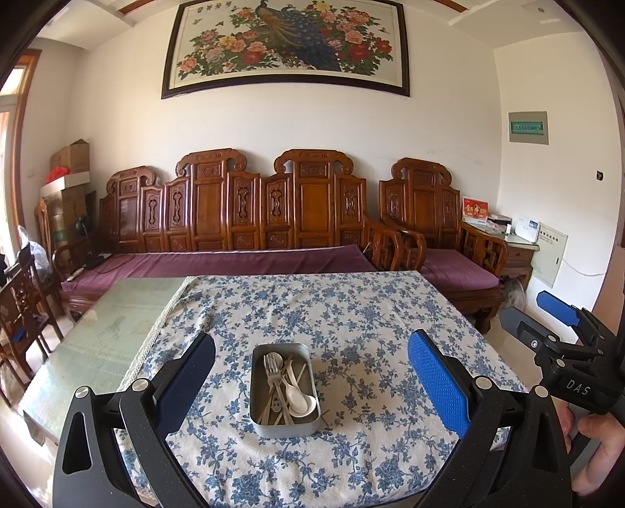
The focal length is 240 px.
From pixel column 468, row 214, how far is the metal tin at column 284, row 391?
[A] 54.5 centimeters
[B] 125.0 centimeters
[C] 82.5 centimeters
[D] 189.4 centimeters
D
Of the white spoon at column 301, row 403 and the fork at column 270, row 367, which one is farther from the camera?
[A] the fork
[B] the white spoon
A
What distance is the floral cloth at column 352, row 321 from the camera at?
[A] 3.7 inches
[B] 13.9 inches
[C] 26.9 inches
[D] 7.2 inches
C
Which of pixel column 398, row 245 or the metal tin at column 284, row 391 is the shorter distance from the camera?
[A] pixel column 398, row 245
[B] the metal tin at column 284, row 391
B
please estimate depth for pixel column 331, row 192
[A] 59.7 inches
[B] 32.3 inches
A
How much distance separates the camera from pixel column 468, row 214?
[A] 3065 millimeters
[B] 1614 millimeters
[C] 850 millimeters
B
